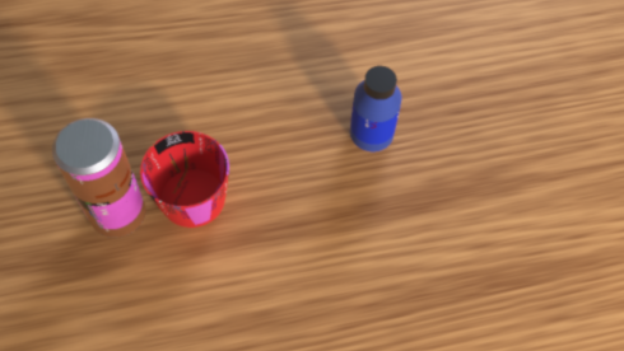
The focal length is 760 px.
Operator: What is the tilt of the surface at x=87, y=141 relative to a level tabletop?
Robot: 0°
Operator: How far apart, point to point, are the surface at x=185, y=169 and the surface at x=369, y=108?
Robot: 8 inches
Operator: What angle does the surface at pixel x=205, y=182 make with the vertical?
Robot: 90°
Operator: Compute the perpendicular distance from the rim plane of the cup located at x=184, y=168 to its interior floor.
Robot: 2 inches
